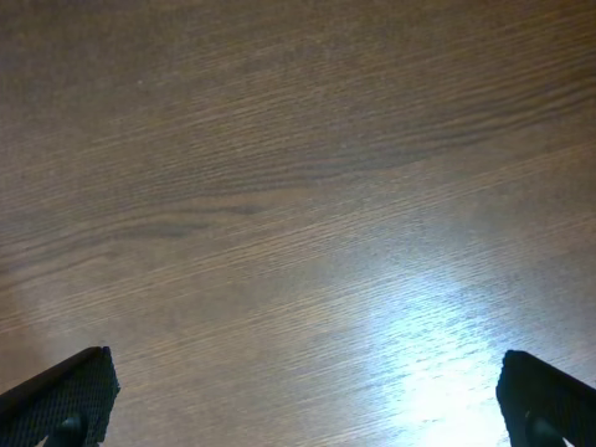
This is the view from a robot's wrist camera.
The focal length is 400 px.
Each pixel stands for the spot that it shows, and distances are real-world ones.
(1) Give an estimate of the distance between point (19, 405) and point (546, 426). No need to be exact.
Solution: 10 cm.
(2) How far does point (364, 284) sit from point (73, 224)? No need to be exact.
Solution: 20 cm.
(3) How far away does point (19, 405) sit from the point where this was shot? No need to be exact.
Solution: 7 cm.
(4) Point (463, 97) — depth? No need to be exact.
Solution: 27 cm.
(5) How far are point (211, 49) and point (31, 132) from each other? No need to be exact.
Solution: 12 cm.
(6) Say whether point (211, 49) is located less than 33 cm from the camera that shot this. Reply YES or NO.
Solution: YES.
(7) Let me know the depth of point (364, 284). No need to be exact.
Solution: 28 cm.
(8) Depth-wise, point (546, 426) or point (73, 224): which comes first?
Solution: Point (546, 426).
